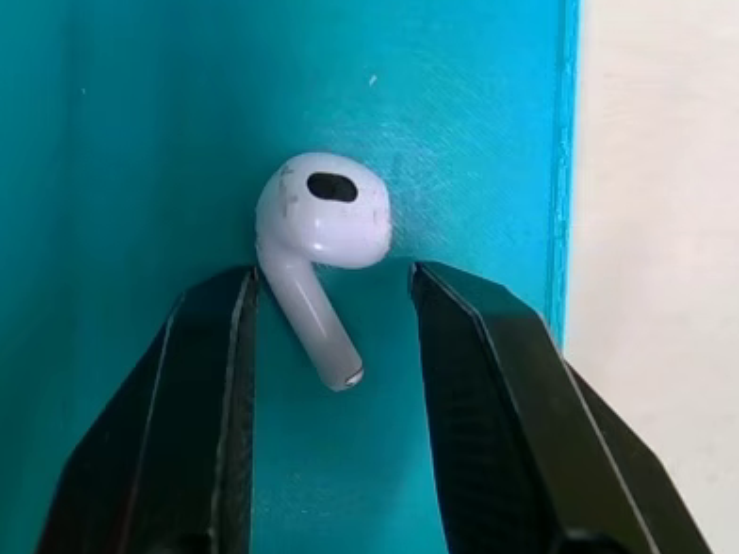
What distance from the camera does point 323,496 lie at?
0.348 ft

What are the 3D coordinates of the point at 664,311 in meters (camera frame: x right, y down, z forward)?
(0.048, 0.005, 0.127)

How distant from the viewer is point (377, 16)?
0.099 meters

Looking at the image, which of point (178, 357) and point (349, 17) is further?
point (349, 17)

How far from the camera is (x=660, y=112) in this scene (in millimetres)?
120

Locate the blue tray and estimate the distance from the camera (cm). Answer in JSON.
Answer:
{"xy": [114, 46], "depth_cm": 9.4}

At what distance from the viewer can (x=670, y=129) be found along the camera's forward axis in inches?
4.76

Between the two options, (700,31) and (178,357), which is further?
(700,31)

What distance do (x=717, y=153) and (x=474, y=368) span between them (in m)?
0.073

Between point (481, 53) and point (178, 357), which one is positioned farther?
point (481, 53)

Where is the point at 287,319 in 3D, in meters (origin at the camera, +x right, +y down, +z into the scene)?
(-0.011, 0.005, 0.096)

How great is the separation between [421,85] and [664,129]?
44 millimetres

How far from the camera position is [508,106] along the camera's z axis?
0.106m

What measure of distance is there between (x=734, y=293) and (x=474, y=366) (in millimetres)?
74

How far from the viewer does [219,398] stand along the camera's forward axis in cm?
6.5

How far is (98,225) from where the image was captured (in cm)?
9.7

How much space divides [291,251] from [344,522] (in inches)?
1.62

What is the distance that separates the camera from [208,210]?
0.101 metres
